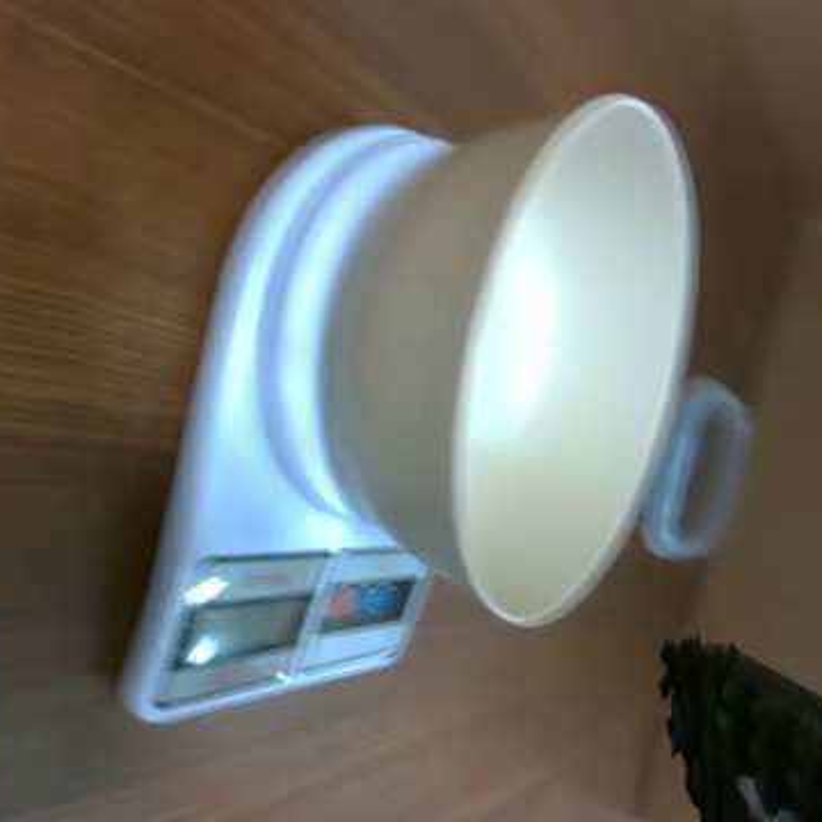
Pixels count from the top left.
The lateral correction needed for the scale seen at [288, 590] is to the left.
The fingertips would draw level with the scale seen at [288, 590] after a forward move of 5.8 in.
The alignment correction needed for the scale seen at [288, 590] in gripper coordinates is 0.8 in left and 4.2 in down.
